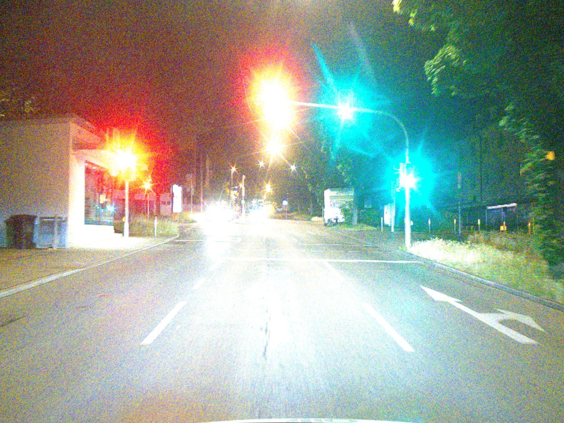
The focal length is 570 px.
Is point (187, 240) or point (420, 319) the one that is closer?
point (420, 319)

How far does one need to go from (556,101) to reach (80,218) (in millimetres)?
15344

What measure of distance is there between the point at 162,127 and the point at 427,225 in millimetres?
20935

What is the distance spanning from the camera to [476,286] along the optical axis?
11484mm

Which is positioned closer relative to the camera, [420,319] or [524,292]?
[420,319]

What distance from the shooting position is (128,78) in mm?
26920

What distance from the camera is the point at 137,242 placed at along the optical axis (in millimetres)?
22631

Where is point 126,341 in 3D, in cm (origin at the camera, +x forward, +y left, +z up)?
(644, 175, -140)

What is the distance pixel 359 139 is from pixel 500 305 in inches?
1174

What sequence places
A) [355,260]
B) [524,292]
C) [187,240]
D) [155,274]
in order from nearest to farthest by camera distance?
1. [524,292]
2. [155,274]
3. [355,260]
4. [187,240]

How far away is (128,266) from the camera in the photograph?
14666mm

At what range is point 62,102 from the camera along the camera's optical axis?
3251cm

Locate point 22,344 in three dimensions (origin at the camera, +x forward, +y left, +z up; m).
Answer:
(6.27, 2.85, -1.39)

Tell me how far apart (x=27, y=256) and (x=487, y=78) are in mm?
12698

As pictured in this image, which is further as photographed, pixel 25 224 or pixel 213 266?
pixel 25 224

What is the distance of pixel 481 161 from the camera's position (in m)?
50.3

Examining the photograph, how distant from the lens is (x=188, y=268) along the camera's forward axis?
14287mm

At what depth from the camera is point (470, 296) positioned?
10219 mm

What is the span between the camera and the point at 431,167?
7091 cm

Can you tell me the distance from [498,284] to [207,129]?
24182mm

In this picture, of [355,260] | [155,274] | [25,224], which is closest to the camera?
[155,274]

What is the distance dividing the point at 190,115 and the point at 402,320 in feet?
71.1

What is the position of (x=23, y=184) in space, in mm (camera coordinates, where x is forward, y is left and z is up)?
(19419, 8814, 886)
